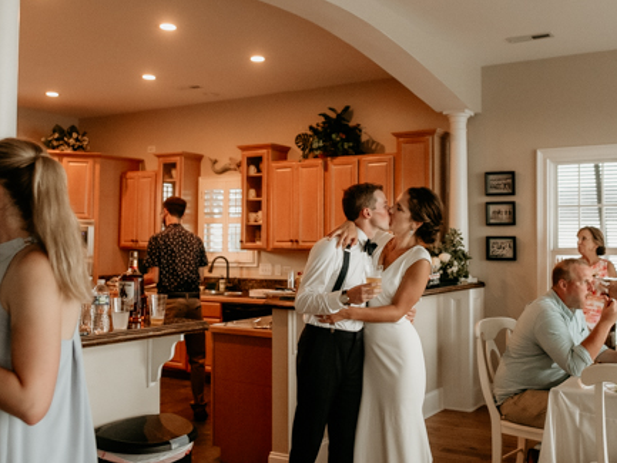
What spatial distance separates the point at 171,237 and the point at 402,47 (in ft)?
8.29

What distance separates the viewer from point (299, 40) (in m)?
6.01

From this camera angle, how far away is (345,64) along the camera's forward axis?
6.80 meters

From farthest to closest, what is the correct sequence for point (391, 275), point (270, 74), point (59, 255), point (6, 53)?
point (270, 74), point (391, 275), point (6, 53), point (59, 255)

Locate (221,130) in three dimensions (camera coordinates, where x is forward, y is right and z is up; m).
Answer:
(8.63, -1.04, 1.23)

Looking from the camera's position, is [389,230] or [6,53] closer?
[6,53]

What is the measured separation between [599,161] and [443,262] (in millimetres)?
1666

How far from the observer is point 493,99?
21.4 feet

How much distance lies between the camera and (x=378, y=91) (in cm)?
743

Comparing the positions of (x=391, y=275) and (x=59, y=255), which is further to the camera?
(x=391, y=275)

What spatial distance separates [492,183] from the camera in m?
6.49

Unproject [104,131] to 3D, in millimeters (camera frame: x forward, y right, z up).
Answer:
(9773, -2756, 1359)

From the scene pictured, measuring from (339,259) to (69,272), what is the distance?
1572mm

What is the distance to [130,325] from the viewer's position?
117 inches

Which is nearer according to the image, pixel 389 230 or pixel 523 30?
pixel 389 230

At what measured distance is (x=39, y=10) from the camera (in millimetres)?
5337

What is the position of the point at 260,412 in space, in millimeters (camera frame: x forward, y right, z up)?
(4340, -289, -1097)

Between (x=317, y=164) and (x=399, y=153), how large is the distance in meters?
0.98

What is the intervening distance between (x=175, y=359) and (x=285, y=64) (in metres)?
3.31

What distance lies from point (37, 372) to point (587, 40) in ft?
17.8

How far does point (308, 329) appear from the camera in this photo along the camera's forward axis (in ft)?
9.93

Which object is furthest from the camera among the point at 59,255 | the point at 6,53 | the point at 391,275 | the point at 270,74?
the point at 270,74

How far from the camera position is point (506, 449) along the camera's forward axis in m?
4.71
